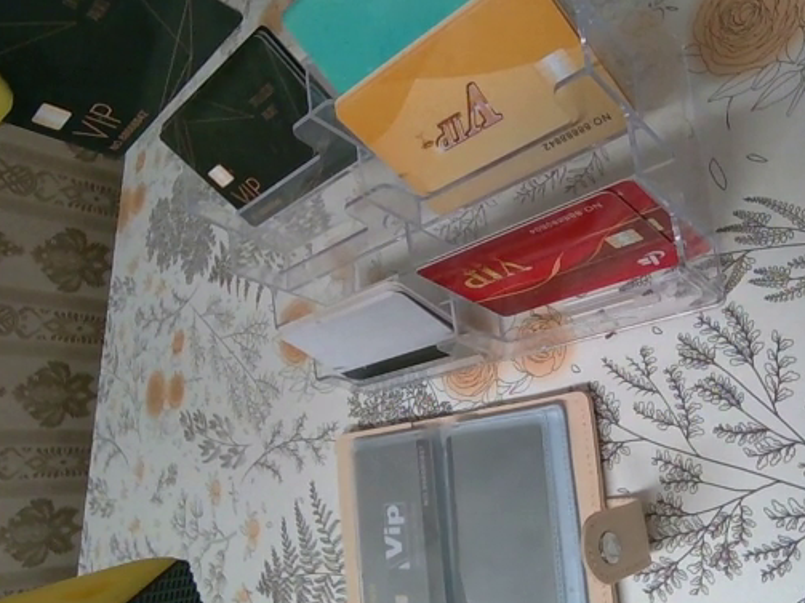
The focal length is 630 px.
<question>Suppose the image is mirrored top-to-bottom; is the red card @ <556, 256> then positioned higher in it than the black card @ <244, 122>?</question>
<answer>yes</answer>
<question>After mirroring the image left-to-right, which would appear higher, the red card @ <556, 256> or the black card @ <244, 122>?</question>
<answer>the black card</answer>
<question>Going straight to the dark Vip card @ <396, 546> from the red card @ <556, 256>, does the wrist move toward the image's left or right side?</question>
<answer>left</answer>
<question>To narrow the gap between the black card @ <244, 122> and the dark Vip card @ <396, 546> by nudging only the dark Vip card @ <396, 546>, which side of the dark Vip card @ <396, 546> do you touch, left or right, in the camera's view?</question>
<answer>right</answer>
